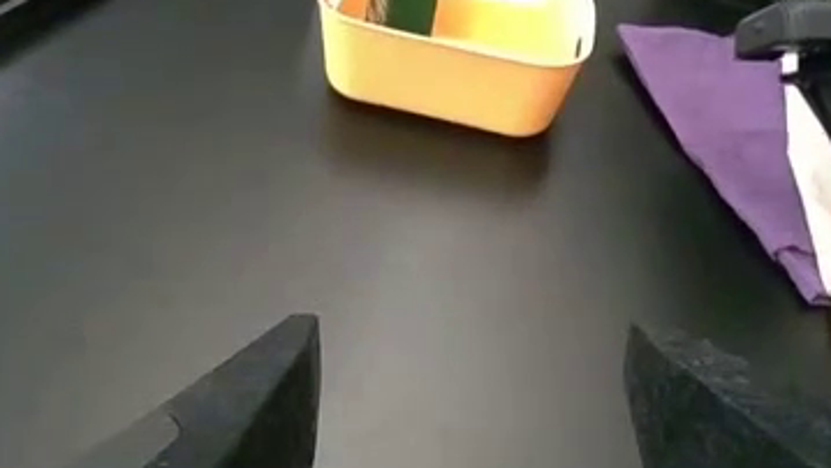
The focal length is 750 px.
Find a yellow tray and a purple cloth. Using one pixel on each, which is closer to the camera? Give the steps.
Yellow tray: pixel (484, 77), depth ≈ 38.6 cm
Purple cloth: pixel (716, 91), depth ≈ 49.6 cm
Depths: 38.6 < 49.6
Closer: yellow tray
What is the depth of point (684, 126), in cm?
46.3
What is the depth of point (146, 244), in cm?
35.3
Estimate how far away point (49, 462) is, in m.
0.274
